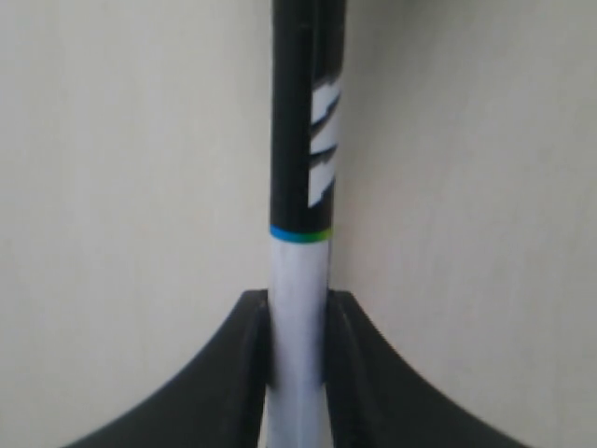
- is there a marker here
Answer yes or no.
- yes
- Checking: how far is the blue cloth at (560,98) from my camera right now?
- I don't see the blue cloth anywhere in the frame.
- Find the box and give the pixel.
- I can't find the box in this picture.
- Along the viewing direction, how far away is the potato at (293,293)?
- There isn't a potato in this view.
